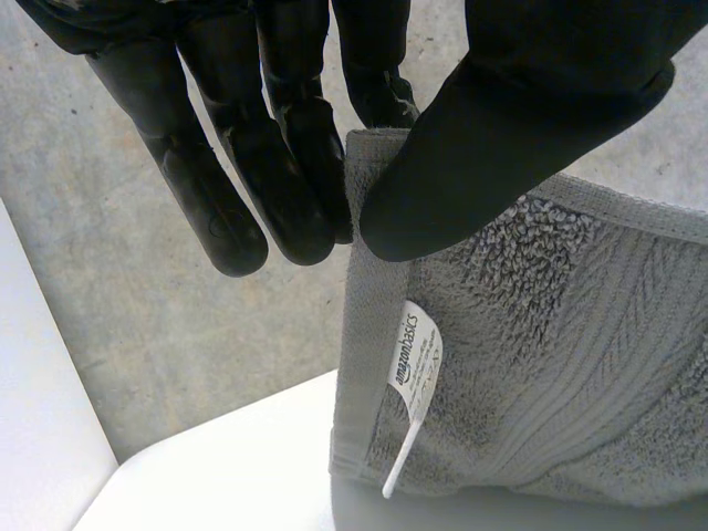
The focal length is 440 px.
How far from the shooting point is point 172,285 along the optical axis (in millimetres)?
613

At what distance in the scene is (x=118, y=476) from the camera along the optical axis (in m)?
0.555

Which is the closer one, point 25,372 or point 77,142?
point 25,372

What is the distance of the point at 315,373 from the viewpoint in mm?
656

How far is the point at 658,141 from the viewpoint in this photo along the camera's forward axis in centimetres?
74.6

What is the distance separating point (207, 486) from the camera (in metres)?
0.469

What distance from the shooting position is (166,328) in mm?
615

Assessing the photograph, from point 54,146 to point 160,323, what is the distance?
27.6cm

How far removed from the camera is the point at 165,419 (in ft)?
2.040

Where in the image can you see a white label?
(415,358)

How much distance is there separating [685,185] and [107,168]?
93.7 centimetres

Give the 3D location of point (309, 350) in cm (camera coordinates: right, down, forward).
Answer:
(-6.9, 12.2, 65.4)

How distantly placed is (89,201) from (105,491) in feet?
1.226

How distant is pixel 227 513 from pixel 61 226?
0.436 m

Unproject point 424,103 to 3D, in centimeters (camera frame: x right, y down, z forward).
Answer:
(10.7, -25.6, 66.9)

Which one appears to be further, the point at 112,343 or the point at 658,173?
the point at 658,173

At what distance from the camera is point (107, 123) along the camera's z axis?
587 mm
